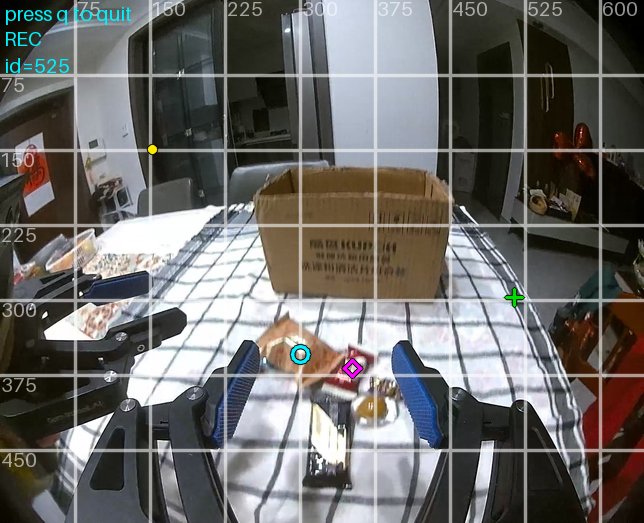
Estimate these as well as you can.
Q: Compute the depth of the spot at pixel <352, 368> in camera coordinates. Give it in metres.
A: ~0.237 m
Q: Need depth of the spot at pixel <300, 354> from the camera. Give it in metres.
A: ~0.234 m
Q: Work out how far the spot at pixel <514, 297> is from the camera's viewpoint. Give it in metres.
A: ~0.313 m
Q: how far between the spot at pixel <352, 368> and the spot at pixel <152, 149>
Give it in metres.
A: ~2.254 m
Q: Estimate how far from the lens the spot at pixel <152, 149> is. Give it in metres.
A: ~1.490 m
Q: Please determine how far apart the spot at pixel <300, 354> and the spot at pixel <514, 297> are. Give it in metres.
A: ~0.340 m
